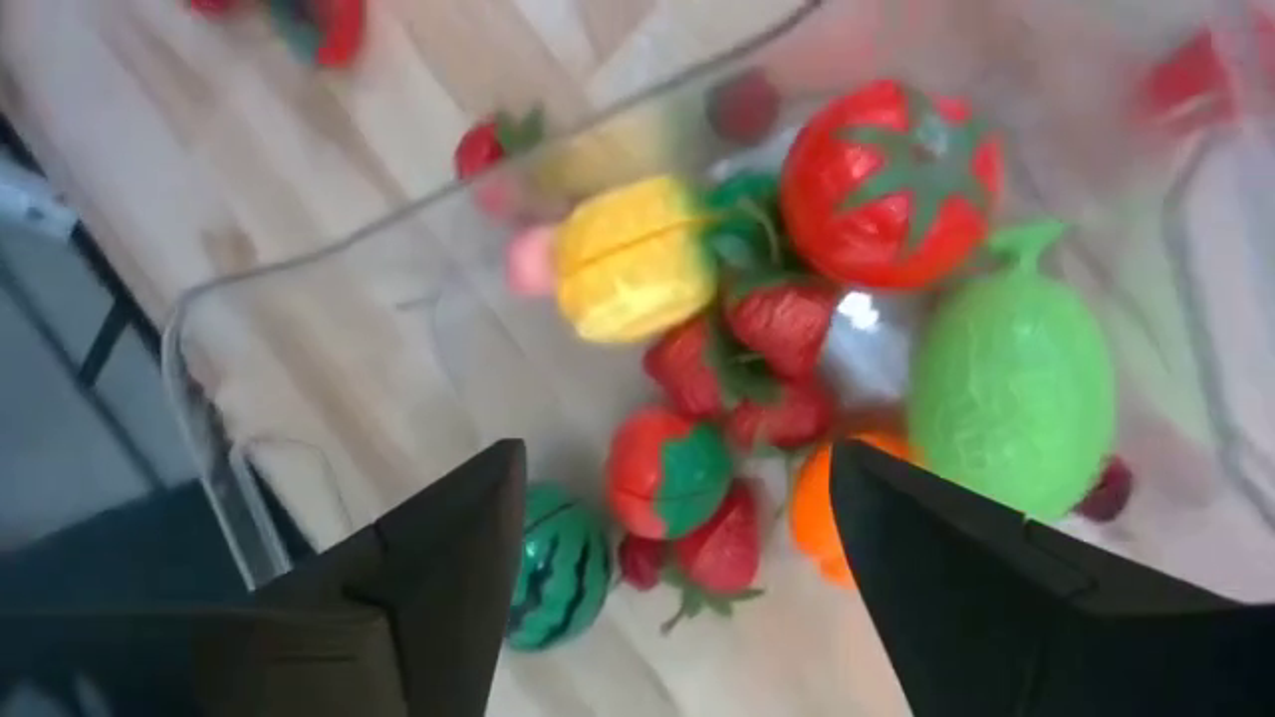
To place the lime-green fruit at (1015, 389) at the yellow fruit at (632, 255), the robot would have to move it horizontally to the left in the image.
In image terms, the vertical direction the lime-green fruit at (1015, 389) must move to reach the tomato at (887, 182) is up.
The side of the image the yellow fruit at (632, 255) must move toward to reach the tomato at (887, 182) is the right.
